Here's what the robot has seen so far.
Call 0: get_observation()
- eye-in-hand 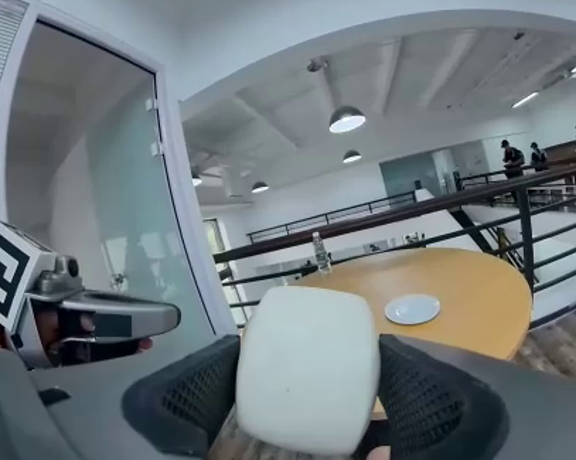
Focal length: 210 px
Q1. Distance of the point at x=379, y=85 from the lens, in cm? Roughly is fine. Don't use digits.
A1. Four hundred eight centimetres.

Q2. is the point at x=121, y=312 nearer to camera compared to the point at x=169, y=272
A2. Yep.

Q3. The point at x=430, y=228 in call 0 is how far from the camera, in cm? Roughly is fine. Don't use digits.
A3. Four hundred sixty-four centimetres.

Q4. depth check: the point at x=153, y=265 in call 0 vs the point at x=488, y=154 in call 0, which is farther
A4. The point at x=488, y=154 in call 0.

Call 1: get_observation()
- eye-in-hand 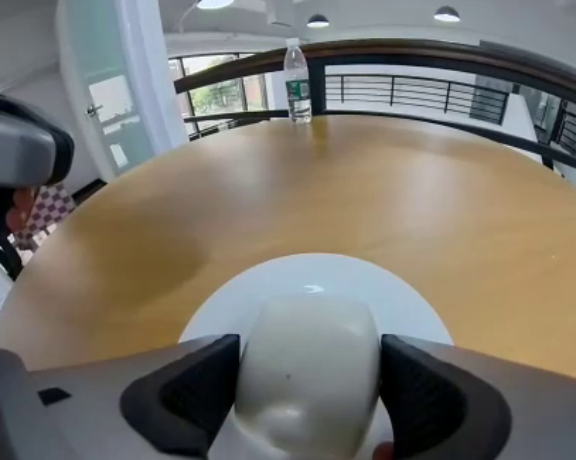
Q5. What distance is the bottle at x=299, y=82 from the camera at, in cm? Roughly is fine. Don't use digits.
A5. Fifty centimetres.

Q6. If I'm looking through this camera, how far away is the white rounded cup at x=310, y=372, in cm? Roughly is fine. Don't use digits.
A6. Seven centimetres.

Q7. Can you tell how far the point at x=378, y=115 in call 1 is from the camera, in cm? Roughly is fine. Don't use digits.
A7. Sixty-one centimetres.

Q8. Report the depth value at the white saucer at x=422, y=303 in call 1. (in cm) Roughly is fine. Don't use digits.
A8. Eleven centimetres.

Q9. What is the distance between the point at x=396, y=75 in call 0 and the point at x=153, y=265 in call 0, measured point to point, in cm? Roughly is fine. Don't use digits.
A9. Five hundred forty-two centimetres.

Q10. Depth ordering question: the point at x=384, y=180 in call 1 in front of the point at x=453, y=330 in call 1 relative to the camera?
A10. Nope.

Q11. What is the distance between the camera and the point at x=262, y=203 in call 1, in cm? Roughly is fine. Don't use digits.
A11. Twenty-five centimetres.

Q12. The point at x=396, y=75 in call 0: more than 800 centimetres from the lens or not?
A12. Nope.

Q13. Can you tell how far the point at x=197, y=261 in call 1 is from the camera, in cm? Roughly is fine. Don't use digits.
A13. Nineteen centimetres.

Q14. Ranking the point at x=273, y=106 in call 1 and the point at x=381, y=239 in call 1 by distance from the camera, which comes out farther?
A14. The point at x=273, y=106 in call 1.

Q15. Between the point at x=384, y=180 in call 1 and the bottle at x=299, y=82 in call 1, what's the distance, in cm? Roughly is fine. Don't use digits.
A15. Forty-two centimetres.

